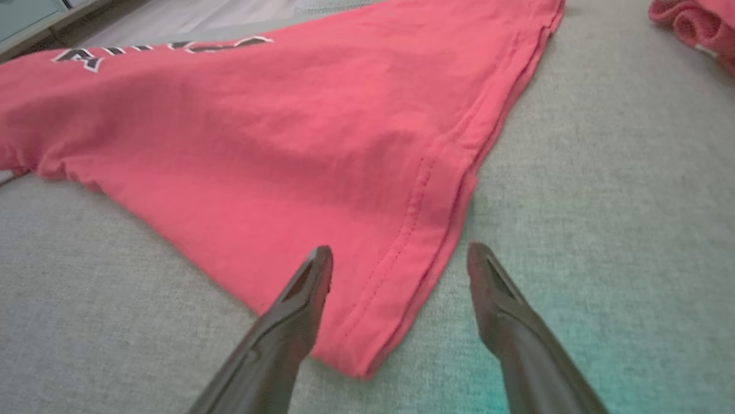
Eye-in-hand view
The range from the camera to pixel <597, 207> is 12.5 cm.
Measured point to point, pixel <39, 72> and pixel <478, 33> are 28.1 cm apart.
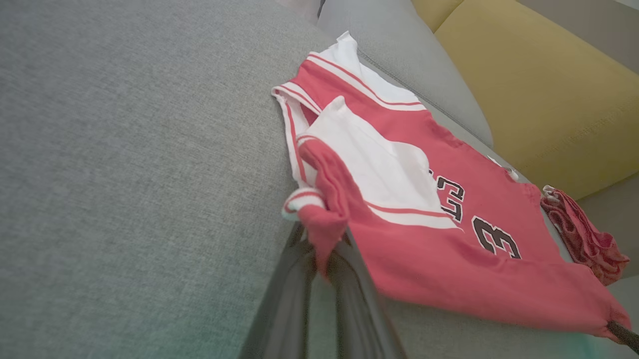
The range from the camera to pixel <396, 114> is 27.3 cm.
Measured point to point, pixel <288, 22> and pixel <103, 60> are 21.6 cm apart.
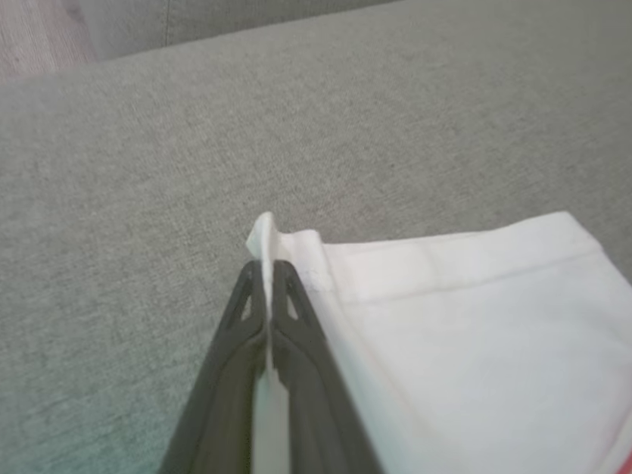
The range from the camera to pixel <188, 288> is 10.7 cm.
Measured point to point, pixel <69, 405> and pixel <188, 288> are 4.3 cm apart.
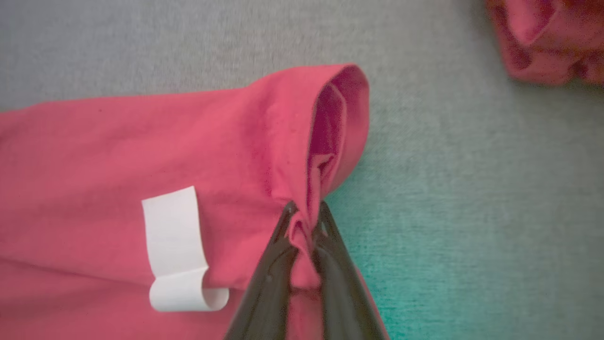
The range from the camera to pixel <560, 244> is 10.1 cm.
Measured point to point, pixel <560, 244> and pixel <171, 140> are 19.3 cm apart.
